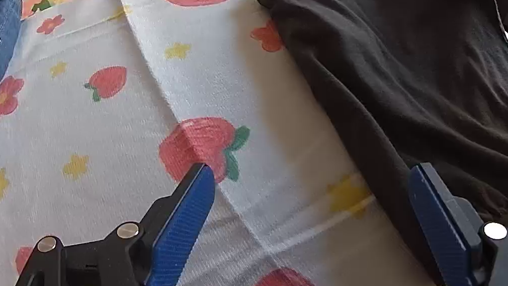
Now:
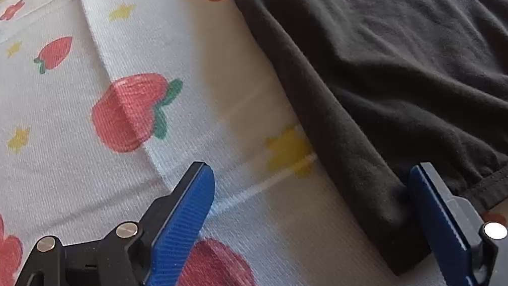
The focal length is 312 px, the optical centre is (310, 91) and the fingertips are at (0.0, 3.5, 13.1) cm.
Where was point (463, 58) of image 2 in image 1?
[483, 122]
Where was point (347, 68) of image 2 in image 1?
[392, 125]
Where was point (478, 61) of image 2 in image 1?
[495, 125]
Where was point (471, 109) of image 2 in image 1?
[488, 166]
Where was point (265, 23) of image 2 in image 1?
[323, 78]
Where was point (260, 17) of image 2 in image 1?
[317, 72]
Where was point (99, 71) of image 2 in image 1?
[163, 110]
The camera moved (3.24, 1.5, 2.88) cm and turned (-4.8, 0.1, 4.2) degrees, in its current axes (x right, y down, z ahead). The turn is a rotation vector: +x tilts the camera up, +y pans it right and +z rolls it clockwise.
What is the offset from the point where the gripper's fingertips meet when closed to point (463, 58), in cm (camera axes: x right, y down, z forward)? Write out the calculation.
Match in image 1: (483, 122)
Lens distortion: too large to triangulate
Estimated depth: about 16.7 cm
Right of the camera: about 9.0 cm
Down from the camera: about -2.0 cm
Offset = (right, down, depth) - fingertips = (9.0, -2.0, 16.7) - (0.0, 3.5, 13.1) = (9.0, -5.5, 3.6) cm
Between the fingers? no
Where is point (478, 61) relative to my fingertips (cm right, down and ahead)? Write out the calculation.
Match in image 1: (495, 125)
Lens distortion: too large to triangulate
Estimated depth: about 16.7 cm
Right of the camera: about 10.1 cm
Down from the camera: about -1.8 cm
Offset = (right, down, depth) - fingertips = (10.1, -1.8, 16.7) - (0.0, 3.5, 13.1) = (10.1, -5.3, 3.6) cm
Between the fingers? no
